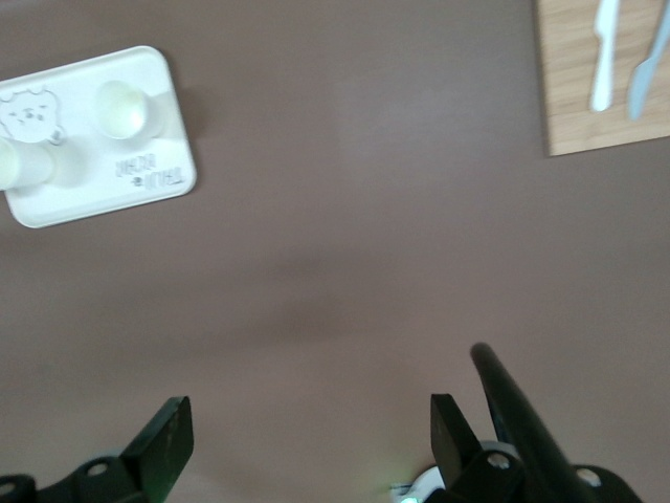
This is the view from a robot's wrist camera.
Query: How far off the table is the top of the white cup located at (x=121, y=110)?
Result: 0.070 m
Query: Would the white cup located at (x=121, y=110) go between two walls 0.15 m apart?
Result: yes
